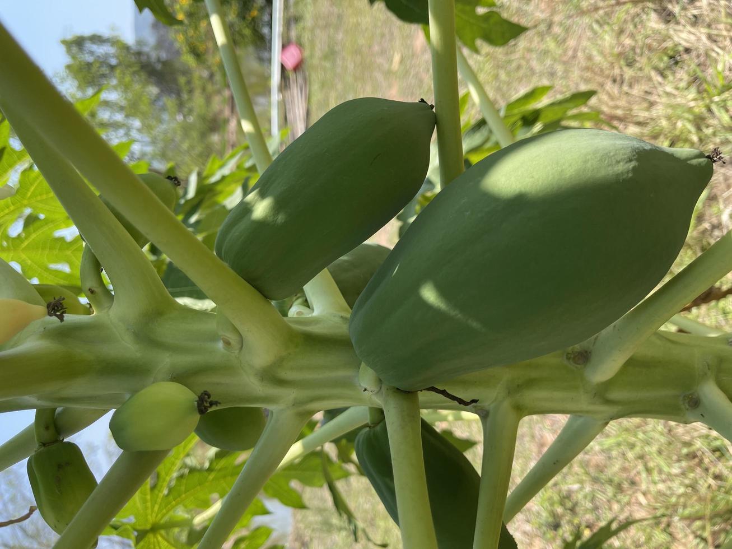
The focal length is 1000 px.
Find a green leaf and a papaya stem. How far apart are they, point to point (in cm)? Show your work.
Green leaf: at (484, 27), depth ~ 88.9 cm
Papaya stem: at (553, 461), depth ~ 73.6 cm
Offset in the image plane ~ 35.9 cm
Depth offset = 88.9 - 73.6 = 15.3 cm
Distance = sqrt(offset in the image plane**2 + depth offset**2) = sqrt(35.9**2 + 15.3**2) = 39.0 cm
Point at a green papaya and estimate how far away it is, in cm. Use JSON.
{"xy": [528, 255], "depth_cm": 53.3}
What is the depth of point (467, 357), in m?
0.566
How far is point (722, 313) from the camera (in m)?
1.136
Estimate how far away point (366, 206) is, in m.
0.599
